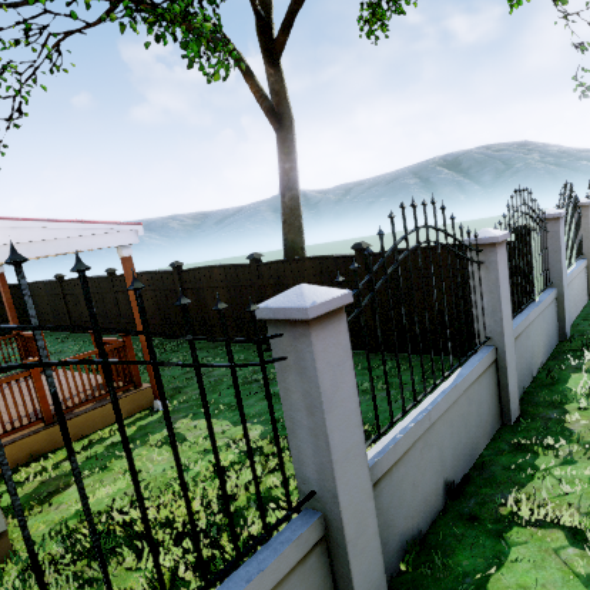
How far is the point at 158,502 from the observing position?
207 inches

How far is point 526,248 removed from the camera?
6.73 metres

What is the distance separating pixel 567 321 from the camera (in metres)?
7.74

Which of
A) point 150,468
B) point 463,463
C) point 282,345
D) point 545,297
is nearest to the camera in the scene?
point 282,345

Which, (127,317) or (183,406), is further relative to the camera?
(127,317)

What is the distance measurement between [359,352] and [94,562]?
6.03m

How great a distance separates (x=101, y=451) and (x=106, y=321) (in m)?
10.3

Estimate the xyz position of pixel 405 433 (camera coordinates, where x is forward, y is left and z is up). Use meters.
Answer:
(3.56, -0.90, -1.12)

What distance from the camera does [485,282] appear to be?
5.11 metres

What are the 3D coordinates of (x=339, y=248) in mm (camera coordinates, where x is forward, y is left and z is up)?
(46903, -4867, 4701)

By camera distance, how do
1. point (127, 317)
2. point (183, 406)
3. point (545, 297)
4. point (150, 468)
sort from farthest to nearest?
point (127, 317), point (183, 406), point (545, 297), point (150, 468)

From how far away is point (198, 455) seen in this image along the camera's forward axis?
612 centimetres

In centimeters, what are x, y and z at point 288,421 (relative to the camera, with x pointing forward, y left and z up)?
(290, 2, -80)

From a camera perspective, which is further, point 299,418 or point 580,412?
point 580,412

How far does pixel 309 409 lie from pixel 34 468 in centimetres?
577

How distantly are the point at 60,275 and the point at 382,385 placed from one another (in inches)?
584

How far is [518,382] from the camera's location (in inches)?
230

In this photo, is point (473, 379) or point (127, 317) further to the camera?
point (127, 317)

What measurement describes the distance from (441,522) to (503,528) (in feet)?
1.76

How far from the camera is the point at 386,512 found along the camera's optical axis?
3.37 m

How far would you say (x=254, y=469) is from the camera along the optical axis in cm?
250

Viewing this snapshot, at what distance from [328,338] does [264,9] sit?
32.1 feet

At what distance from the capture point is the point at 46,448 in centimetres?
733
